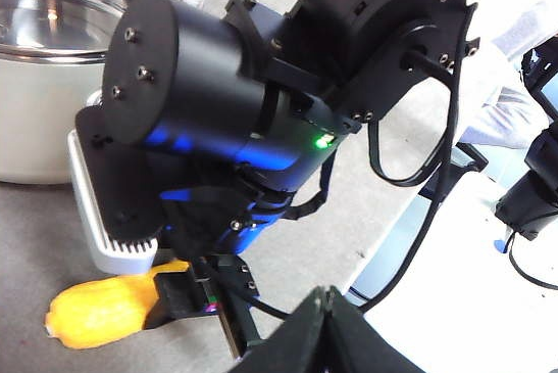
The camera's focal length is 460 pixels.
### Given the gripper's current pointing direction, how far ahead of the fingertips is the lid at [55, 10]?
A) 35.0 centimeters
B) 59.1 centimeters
A) 35.0 centimeters

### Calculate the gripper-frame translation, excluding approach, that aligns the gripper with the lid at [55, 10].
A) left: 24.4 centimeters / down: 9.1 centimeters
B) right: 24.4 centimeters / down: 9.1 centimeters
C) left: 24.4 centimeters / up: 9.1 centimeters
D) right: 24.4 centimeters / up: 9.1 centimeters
C) left: 24.4 centimeters / up: 9.1 centimeters

